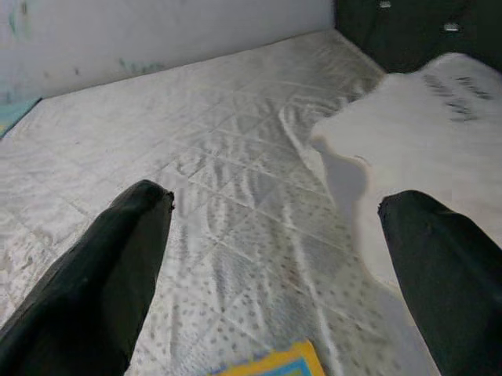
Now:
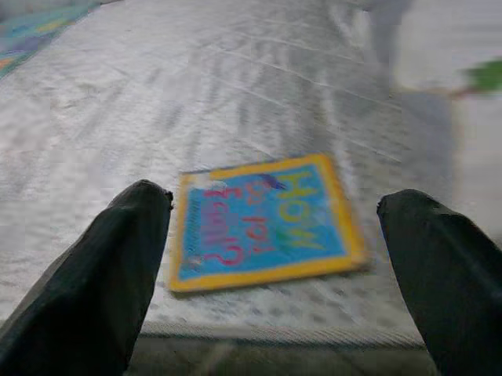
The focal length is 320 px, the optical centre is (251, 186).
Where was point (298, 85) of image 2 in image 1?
[267, 229]
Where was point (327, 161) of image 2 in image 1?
[314, 346]
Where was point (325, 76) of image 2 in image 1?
[290, 214]
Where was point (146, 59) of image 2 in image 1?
[104, 189]
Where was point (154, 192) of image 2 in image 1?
on the gripper
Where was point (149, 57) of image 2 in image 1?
[107, 185]
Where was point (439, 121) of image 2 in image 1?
[416, 340]
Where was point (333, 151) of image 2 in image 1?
[316, 327]
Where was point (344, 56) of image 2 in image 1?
[303, 185]
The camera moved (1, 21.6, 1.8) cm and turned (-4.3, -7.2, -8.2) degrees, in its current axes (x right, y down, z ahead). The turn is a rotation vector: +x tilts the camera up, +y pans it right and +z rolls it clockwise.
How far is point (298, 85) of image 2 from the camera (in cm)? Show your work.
Match in image 1: (267, 229)
Lens distortion: small
Corrected for the turn = (267, 229) rotated by (4.3, 7.2, 8.2) degrees = (303, 210)
Parallax in y = 210 - 85 = 125 px
Pixels from centre = 210 - 186 = 24 px
Depth = (focal length · move down - pixels from centre · move ahead) / parallax = (320 · 21.6 - 24 · 1.8) / 125 = (6912 - 43.2) / 125 = 6868.8 / 125 = 55.0 cm
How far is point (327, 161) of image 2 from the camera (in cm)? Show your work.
Match in image 1: (314, 346)
Lens distortion: small
Corrected for the turn = (314, 346) rotated by (4.3, 7.2, 8.2) degrees = (332, 331)
Parallax in y = 331 - 161 = 170 px
Pixels from centre = 331 - 186 = 145 px
Depth = (focal length · move down - pixels from centre · move ahead) / parallax = (320 · 21.6 - 145 · 1.8) / 170 = (6912 - 261) / 170 = 6651 / 170 = 39.1 cm
